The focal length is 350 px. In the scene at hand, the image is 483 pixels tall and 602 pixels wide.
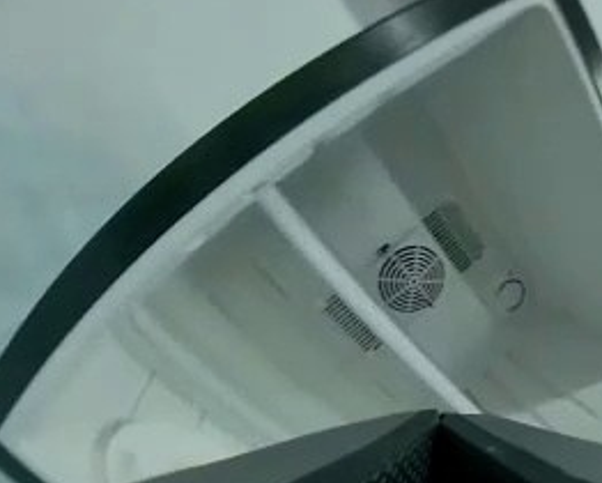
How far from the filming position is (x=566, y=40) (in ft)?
0.460

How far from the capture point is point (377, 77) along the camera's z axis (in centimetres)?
14.9

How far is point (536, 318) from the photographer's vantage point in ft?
1.206

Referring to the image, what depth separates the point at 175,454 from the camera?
10.48 inches

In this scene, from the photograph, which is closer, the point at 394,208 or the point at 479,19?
the point at 479,19

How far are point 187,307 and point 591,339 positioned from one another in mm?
431

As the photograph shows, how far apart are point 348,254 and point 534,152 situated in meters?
0.211

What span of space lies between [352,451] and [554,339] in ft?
1.223

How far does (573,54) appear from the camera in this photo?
0.142m

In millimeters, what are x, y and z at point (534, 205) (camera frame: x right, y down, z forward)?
(210, -34, 268)

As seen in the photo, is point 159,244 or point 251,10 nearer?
point 159,244

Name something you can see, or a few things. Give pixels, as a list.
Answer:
- plate (129, 449)

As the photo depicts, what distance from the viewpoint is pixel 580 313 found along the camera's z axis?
0.308 metres

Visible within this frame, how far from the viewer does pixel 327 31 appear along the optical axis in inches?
25.62

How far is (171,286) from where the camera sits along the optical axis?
364 mm

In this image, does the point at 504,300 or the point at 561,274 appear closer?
the point at 561,274

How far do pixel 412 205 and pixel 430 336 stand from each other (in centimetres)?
15.9

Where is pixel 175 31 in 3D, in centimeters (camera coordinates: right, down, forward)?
(-26.5, -38.8, 64.7)
